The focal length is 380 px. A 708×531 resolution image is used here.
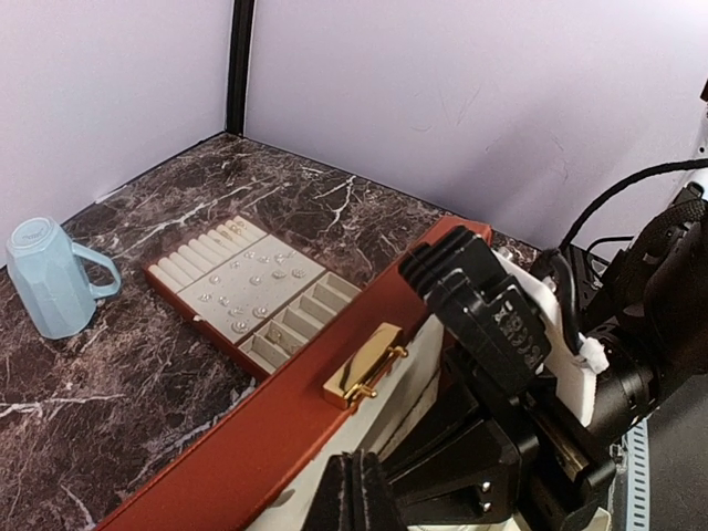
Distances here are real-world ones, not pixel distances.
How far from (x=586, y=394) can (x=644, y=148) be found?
1.984 ft

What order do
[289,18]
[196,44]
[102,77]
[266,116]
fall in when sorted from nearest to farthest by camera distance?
[102,77] → [196,44] → [289,18] → [266,116]

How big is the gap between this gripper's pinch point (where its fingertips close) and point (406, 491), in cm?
5.8

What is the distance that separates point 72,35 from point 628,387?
0.644m

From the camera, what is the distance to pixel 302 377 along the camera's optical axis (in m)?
0.107

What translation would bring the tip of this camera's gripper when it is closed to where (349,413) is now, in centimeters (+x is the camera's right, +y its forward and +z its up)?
(-0.1, 0.7, 1.4)

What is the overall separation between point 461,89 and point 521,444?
1.945ft

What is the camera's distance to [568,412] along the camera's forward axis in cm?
12.2

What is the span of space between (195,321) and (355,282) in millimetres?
197

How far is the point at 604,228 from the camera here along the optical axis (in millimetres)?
589

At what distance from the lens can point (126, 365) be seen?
0.319 meters

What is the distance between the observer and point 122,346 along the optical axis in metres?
0.333

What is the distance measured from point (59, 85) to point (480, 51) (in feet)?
2.069

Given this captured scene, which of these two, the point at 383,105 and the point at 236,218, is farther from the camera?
the point at 383,105

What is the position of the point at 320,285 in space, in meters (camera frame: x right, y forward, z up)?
(-0.027, 0.417, -0.021)

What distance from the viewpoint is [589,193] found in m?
0.563

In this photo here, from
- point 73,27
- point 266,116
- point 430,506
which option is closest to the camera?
point 430,506

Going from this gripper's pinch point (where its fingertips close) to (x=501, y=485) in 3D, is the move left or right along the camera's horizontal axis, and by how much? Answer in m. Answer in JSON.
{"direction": "right", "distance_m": 0.060}

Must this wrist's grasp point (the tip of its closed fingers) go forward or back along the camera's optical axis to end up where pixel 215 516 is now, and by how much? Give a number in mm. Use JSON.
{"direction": "back", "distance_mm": 20}

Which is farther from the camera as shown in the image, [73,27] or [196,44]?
[196,44]

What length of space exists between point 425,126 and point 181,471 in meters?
0.658

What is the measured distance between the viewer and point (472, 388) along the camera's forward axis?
14.9 cm

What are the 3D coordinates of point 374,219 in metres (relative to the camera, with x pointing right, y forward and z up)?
(0.045, 0.571, 0.072)

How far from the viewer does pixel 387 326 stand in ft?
0.384

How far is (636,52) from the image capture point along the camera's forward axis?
40.1 centimetres

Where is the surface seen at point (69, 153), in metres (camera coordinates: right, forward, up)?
(-0.400, 0.434, 0.165)

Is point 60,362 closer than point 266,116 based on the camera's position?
Yes
